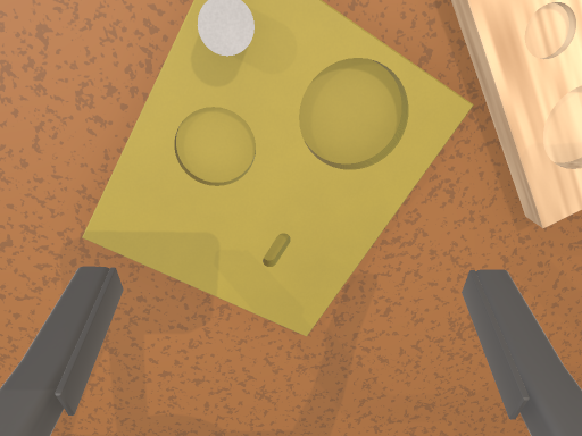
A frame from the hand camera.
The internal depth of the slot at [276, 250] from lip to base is 0.6 centimetres.
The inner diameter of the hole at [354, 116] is 4.1 centimetres.
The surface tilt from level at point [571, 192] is 0°.
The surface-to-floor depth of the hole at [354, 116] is 0.8 centimetres.
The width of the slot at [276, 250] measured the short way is 0.6 centimetres.
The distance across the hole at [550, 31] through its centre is 1.8 centimetres.
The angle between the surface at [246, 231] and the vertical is 90°.
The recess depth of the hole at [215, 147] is 0.4 centimetres.
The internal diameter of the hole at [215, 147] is 3.0 centimetres.
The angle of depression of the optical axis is 66°.
